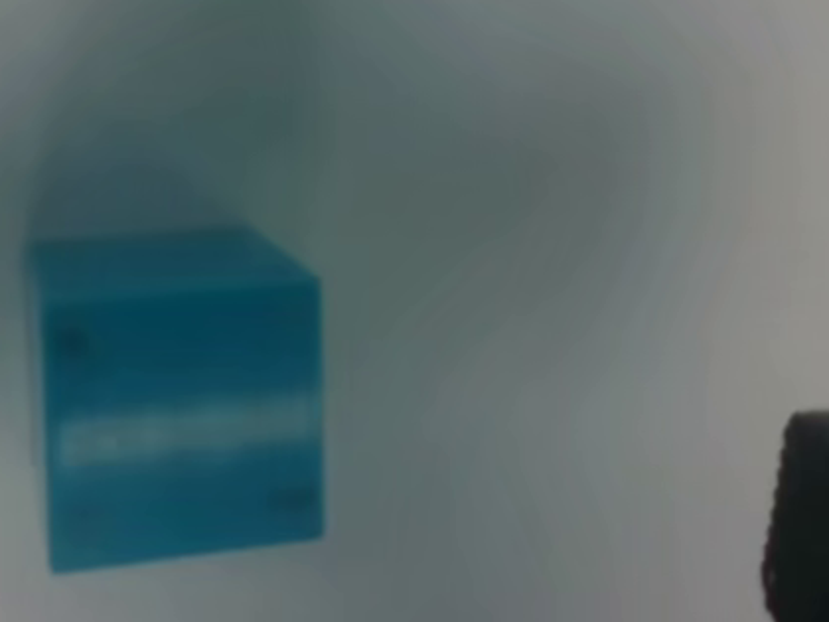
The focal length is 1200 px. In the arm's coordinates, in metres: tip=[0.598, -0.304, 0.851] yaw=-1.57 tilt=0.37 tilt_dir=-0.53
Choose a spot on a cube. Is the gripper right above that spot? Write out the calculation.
Cube: at (178, 350)
Spot straight below the gripper: (199, 389)
Offset right in the image ≈ -0.003 m
Offset up in the image ≈ 0.005 m
Image right, in the arm's axes = (cos(yaw), sin(yaw)) = (cos(-1.57), sin(-1.57)) = (0.001, -1.000)
Image up, in the arm's axes = (-sin(yaw), cos(yaw)) = (1.000, 0.001)
Move = offset right × image right + offset up × image up = -0.003 × (0.001, -1.000) + 0.005 × (1.000, 0.001) = (0.005, 0.003) m
Target = tip + move = (0.598, -0.304) + (0.005, 0.003) = (0.603, -0.301) m
Length of the move = √(0.005² + 0.003²) = 0.006 m
Lined up (within 0.02 m)? 0.006 < 0.02, so yes
